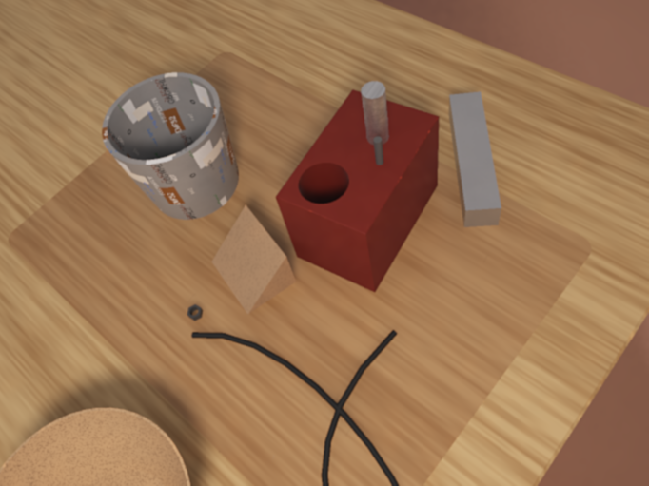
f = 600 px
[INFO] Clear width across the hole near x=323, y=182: 33 mm
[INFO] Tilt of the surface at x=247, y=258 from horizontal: 41 deg
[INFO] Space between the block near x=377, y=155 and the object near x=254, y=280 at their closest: 12 mm
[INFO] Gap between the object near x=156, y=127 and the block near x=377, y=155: 71 mm
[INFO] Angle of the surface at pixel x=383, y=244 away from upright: 0 deg
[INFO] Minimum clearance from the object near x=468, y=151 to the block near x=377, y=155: 15 mm
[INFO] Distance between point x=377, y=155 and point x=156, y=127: 205 mm
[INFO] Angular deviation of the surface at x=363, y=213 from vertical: 90 deg
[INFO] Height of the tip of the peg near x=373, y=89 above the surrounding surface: 43 mm
